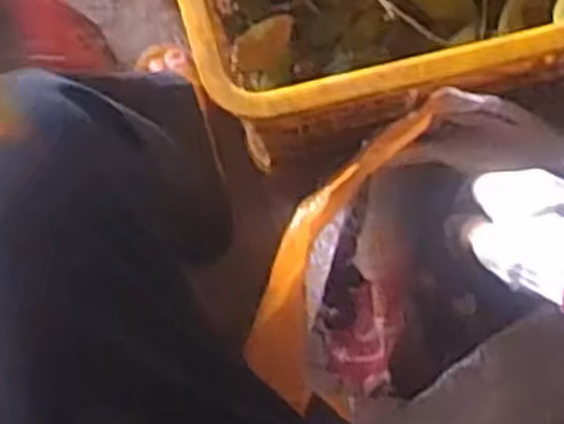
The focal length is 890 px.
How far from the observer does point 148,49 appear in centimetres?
99.6

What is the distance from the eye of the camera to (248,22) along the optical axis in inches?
31.92

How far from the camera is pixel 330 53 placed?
0.802m

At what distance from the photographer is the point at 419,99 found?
2.333 feet

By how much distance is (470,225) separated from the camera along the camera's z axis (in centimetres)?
65.1

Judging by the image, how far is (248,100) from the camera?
2.108 feet

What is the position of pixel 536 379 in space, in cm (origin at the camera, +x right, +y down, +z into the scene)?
(21.6, 13.9, 74.7)

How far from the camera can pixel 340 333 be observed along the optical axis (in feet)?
2.680

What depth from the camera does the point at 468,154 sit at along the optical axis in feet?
2.390

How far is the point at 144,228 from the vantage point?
0.537m
